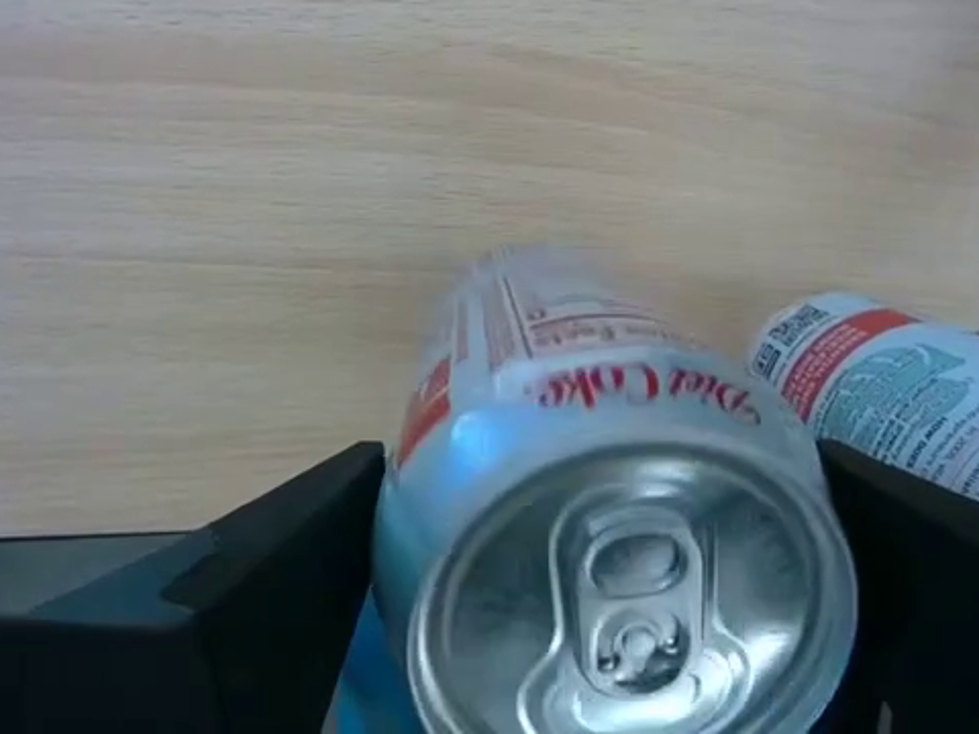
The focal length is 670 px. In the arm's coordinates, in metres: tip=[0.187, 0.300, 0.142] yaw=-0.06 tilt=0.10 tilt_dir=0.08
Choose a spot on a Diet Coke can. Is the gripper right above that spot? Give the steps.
Diet Coke can: at (610, 551)
Where the gripper would land: (605, 479)
Offset right in the picture ≈ -0.006 m
Offset up in the picture ≈ 0.009 m (measured in the arm's xy plane; from this camera angle, the point appears below the landing spot)
Picture right, in the arm's axes = (cos(yaw), sin(yaw)) = (cos(-0.06), sin(-0.06)) = (0.998, -0.060)
Picture up, in the arm's axes = (-sin(yaw), cos(yaw)) = (0.060, 0.998)
Move = offset right * picture right + offset up * picture up = -0.006 * (0.998, -0.060) + 0.009 * (0.060, 0.998) = (-0.005, 0.009) m
Goal = tip + move = (0.187, 0.300) + (-0.005, 0.009) = (0.182, 0.309) m
Length of the move = sqrt((-0.005)^2 + 0.009^2) = 0.010 m
Lined up (within 0.02 m)? 0.010 < 0.02, so yes
